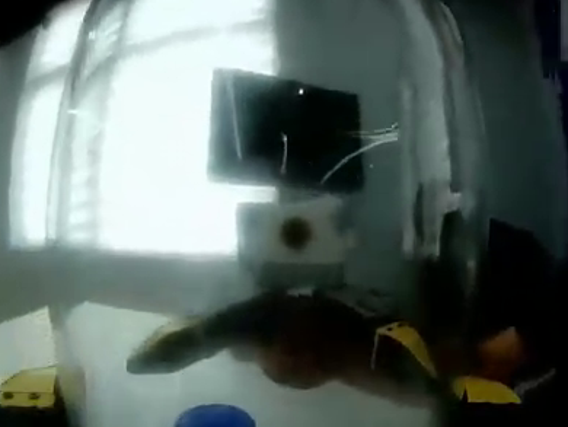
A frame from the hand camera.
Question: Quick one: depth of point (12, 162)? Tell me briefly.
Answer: Point (12, 162) sits about 1.47 metres away.

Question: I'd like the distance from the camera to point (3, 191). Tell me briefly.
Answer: About 1.46 metres.

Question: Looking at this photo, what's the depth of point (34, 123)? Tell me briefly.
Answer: It's 1.47 metres away.

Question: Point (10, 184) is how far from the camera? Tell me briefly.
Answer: 1.46 metres from the camera.

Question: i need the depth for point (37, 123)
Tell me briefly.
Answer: 1.47 metres, roughly.

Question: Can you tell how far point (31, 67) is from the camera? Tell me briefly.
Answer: Roughly 1.48 metres.

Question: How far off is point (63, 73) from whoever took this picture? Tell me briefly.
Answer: 1.47 metres from the camera.

